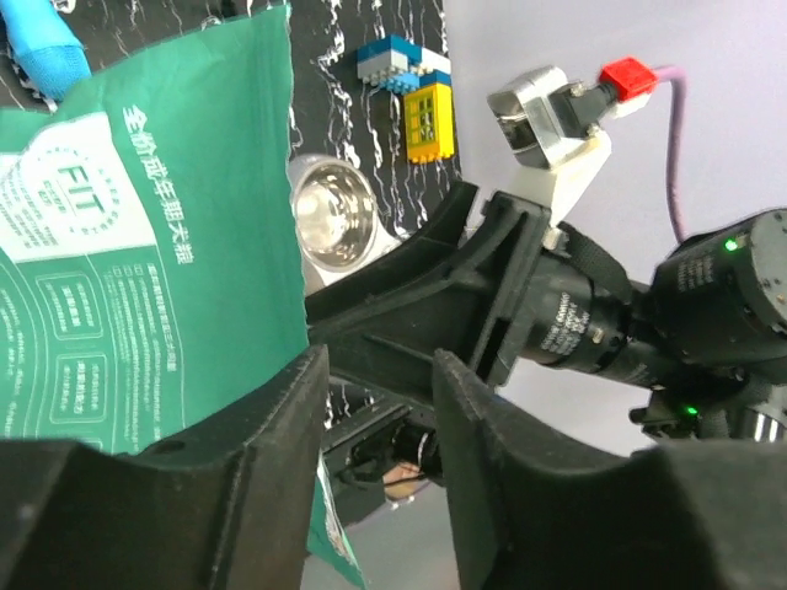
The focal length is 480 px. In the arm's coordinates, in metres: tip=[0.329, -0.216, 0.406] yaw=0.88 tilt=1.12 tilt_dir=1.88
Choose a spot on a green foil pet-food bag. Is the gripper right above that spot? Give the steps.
Green foil pet-food bag: pixel (151, 282)
Going straight down, the gripper lands at: (261, 342)
Gap right in the image: about -0.024 m
Gap up in the image: about 0.024 m
Image right, in the arm's axes = (cos(yaw), sin(yaw)) = (cos(0.88), sin(0.88)) = (0.637, 0.771)
Image up, in the arm's axes = (-sin(yaw), cos(yaw)) = (-0.771, 0.637)
Move = gap right * image right + gap up * image up = -0.024 * (0.637, 0.771) + 0.024 * (-0.771, 0.637) = (-0.034, -0.003) m
Target = tip + move = (0.329, -0.216) + (-0.034, -0.003) = (0.295, -0.219) m
Distance to move = sqrt((-0.034)^2 + (-0.003)^2) = 0.034 m
Lined up (within 0.02 m)? 0.034 >= 0.02, so no
